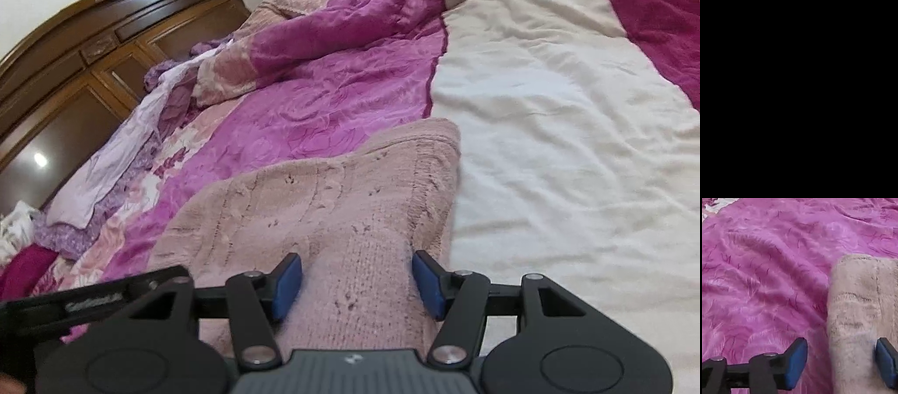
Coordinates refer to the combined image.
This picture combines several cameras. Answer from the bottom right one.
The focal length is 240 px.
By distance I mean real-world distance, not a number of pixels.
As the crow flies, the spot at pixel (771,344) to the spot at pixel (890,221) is 12 inches.
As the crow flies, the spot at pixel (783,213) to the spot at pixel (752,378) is 13 inches.
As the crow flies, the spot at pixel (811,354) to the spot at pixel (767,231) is 8 inches.
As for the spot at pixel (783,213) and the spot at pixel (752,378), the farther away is the spot at pixel (783,213).
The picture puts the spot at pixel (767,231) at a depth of 13 inches.
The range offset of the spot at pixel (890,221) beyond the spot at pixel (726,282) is 5 inches.
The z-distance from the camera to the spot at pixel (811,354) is 7 inches.
